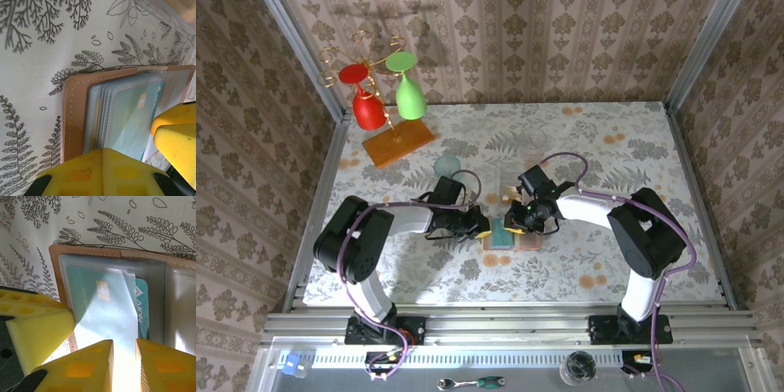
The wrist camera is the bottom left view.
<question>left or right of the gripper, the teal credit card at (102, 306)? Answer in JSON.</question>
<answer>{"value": "left"}</answer>
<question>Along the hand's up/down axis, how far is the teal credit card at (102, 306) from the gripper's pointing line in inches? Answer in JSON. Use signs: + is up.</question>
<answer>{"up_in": 0.5}</answer>
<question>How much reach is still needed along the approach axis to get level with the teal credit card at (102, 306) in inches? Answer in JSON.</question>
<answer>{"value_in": 0.7}</answer>
